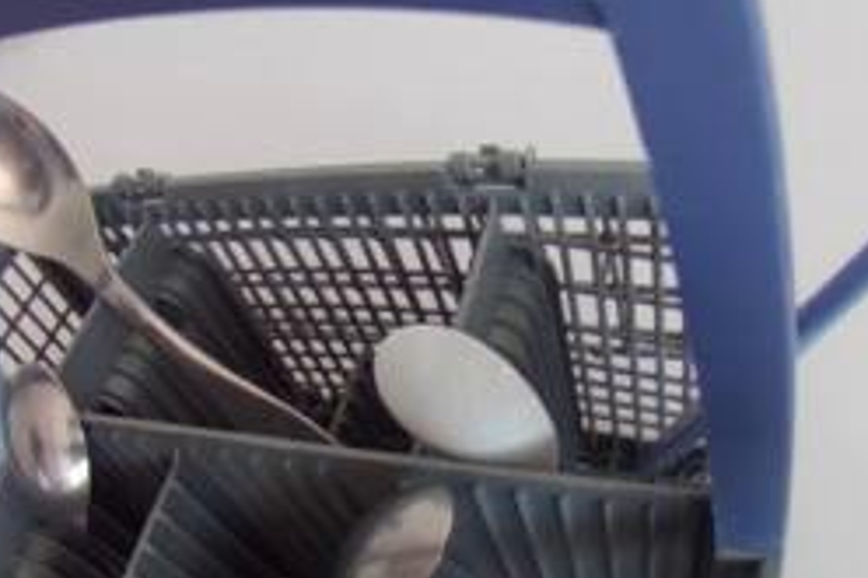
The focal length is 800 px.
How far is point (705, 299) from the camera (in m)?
0.072
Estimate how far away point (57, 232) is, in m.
0.186
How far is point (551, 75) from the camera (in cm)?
38.0
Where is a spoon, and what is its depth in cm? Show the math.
Location: (456, 394)
Edge pixels: (396, 333), (529, 467)
Span in pixels = sqrt((529 - 396)^2 + (467 - 333)^2) = 189 px
Real span: about 3.0 cm
Distance from the camera = focal length * real span / span in pixels = 800 * 3.0 / 189 = 12.7 cm
